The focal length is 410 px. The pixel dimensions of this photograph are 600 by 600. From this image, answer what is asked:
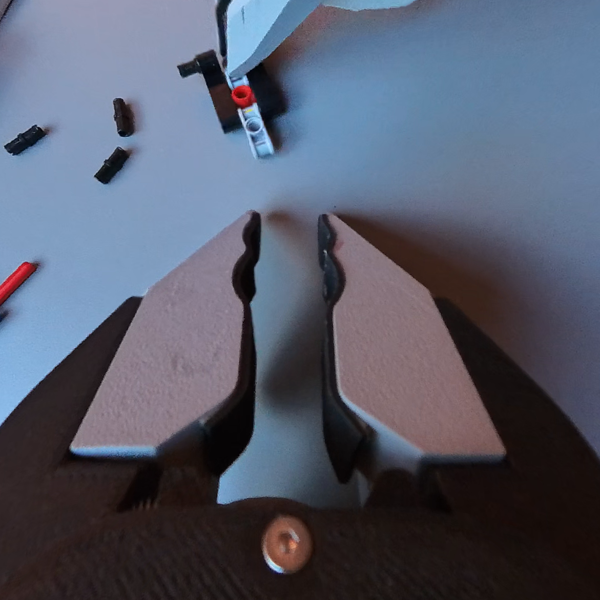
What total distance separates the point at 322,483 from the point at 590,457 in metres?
0.090

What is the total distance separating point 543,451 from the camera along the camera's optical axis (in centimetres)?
6.8

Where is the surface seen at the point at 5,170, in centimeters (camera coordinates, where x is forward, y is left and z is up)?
(16.6, 12.4, 5.5)

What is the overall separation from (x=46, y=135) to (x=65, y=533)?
0.553ft

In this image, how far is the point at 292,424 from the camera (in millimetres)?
145

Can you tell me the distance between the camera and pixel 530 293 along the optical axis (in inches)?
5.69

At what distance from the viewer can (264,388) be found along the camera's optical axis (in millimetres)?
147

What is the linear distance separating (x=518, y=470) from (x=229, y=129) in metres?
0.146

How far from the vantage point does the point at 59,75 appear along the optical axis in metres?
0.171

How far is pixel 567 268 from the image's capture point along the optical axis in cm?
14.5

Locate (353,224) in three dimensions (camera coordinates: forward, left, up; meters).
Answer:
(0.153, -0.020, 0.030)

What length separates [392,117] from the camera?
0.516ft

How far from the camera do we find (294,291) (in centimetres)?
15.1

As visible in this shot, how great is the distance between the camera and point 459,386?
0.253 ft

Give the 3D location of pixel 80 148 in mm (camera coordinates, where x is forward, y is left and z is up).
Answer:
(165, 92, 65)
